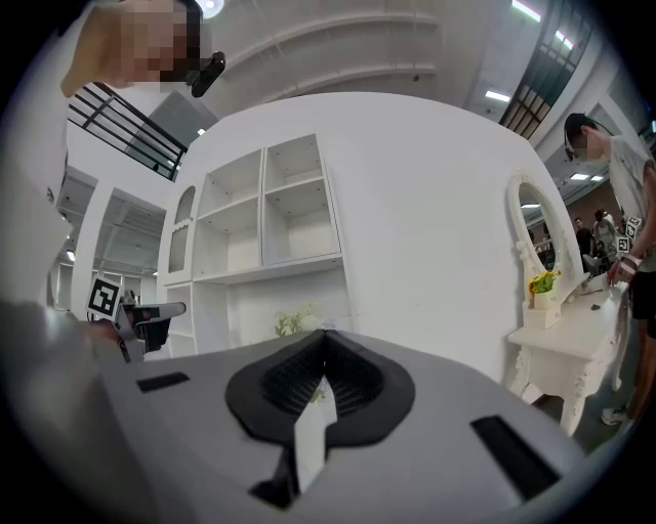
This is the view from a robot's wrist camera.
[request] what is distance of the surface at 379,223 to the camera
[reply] It's roughly 71.4 cm from the lens.
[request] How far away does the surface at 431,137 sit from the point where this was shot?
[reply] That's 75.1 cm.
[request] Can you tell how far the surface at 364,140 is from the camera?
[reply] I'd estimate 82.0 cm.
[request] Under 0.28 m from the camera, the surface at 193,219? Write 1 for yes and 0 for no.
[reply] 0
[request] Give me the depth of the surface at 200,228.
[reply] It's about 66.8 cm away.
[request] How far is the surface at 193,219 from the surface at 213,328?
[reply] Around 57.2 cm.
